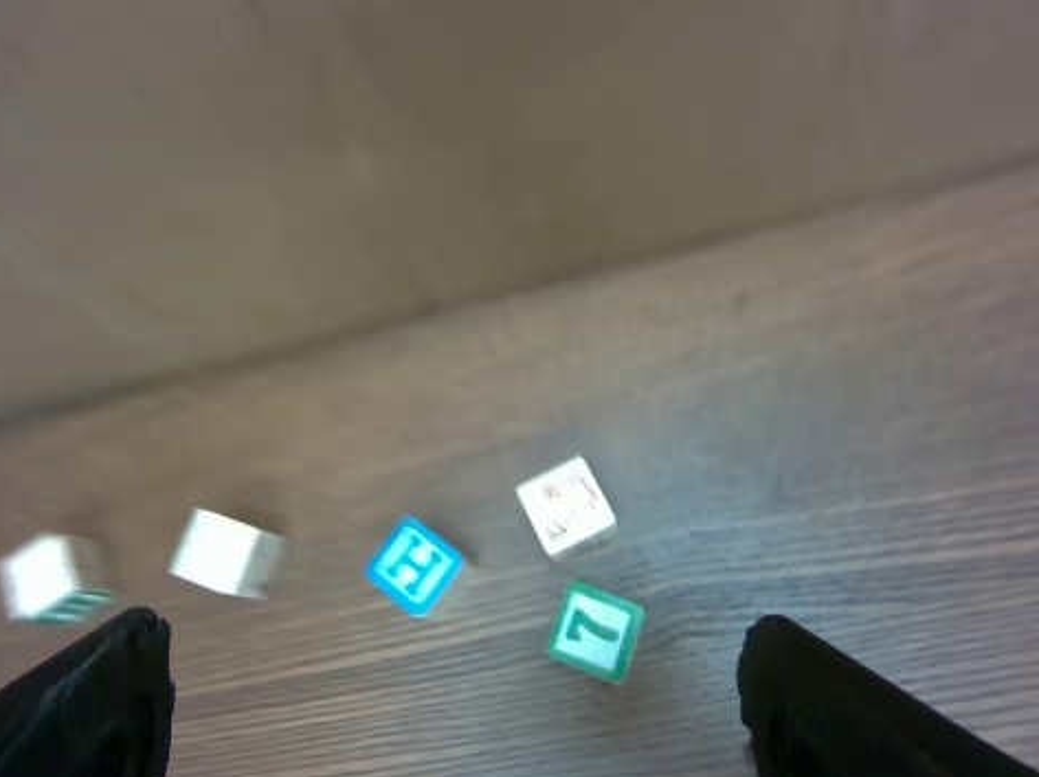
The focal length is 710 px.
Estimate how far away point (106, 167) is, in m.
0.242
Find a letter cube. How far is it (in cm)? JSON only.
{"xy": [51, 571], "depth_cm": 33.0}
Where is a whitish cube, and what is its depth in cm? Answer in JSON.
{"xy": [563, 501], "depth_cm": 28.2}
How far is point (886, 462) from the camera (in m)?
0.288
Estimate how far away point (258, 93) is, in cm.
22.2
